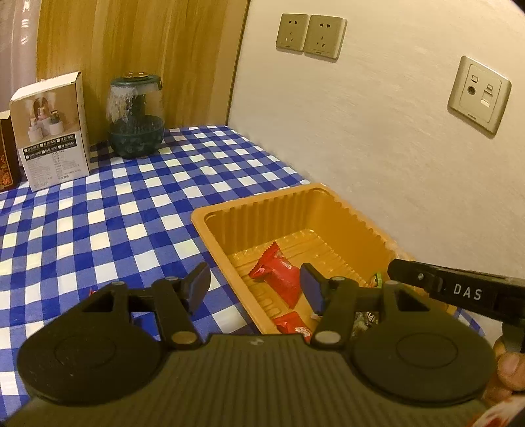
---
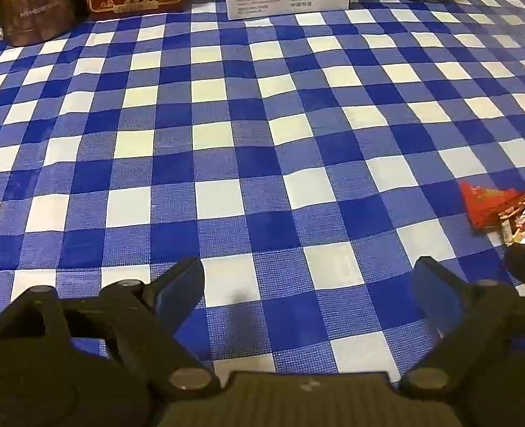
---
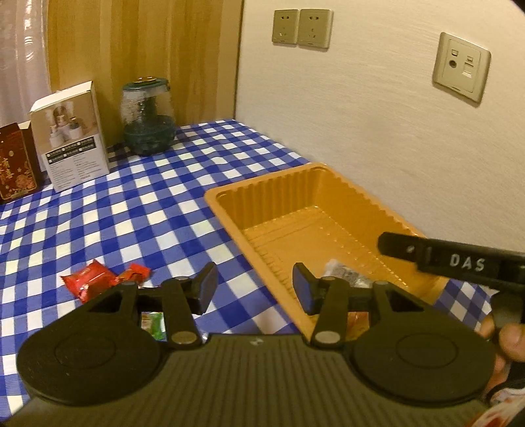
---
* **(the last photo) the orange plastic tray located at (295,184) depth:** 14.5 inches
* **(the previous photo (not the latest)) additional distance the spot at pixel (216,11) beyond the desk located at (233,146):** 5.0 inches
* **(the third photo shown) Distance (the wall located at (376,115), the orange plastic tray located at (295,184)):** 7.6 inches
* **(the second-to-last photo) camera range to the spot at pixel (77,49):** 13.8 inches
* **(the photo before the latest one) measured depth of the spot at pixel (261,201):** 9.3 inches
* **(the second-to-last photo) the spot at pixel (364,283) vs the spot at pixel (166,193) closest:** The spot at pixel (364,283)
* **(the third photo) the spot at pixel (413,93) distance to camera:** 11.6 inches
